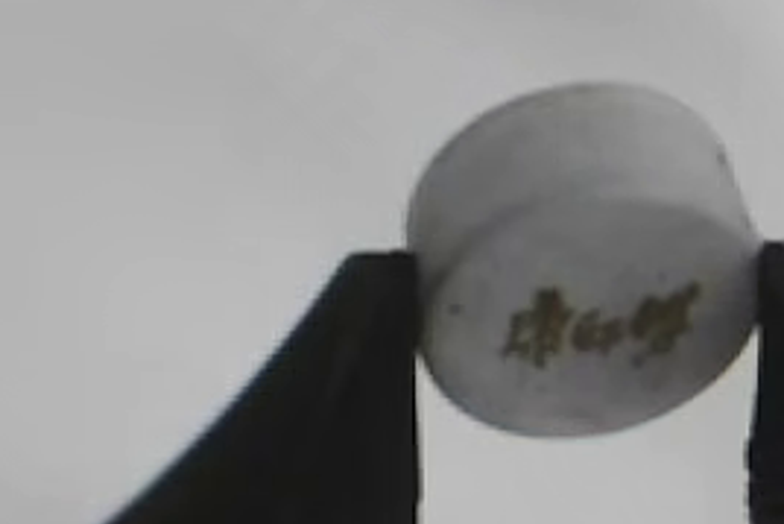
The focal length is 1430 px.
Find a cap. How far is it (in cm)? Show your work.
Location: (577, 264)
Edge pixels: (561, 88), (611, 430)
Size in the image = sqrt((611 - 561)**2 + (430 - 88)**2) = 346 px
Physical size ~ 2.7 cm
Distance from the camera = focal length * physical size / size in the image = 1430 * 2.7 / 346 = 11.2 cm
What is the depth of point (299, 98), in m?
0.369
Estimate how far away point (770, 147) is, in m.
0.421
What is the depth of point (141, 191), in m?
0.365
